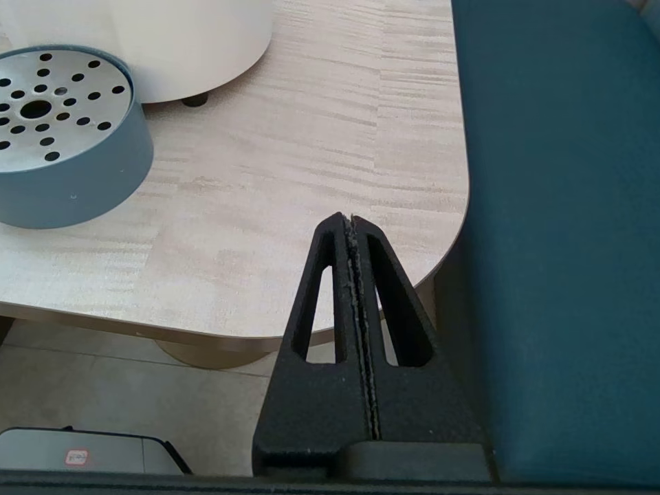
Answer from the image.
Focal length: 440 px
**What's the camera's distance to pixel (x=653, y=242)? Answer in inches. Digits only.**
27.4

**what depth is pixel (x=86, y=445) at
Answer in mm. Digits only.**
721

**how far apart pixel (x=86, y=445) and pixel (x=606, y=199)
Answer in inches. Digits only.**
37.5

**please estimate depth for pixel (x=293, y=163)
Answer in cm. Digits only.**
31.4

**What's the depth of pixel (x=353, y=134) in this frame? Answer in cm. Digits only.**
33.5

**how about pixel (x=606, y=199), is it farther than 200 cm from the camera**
nope

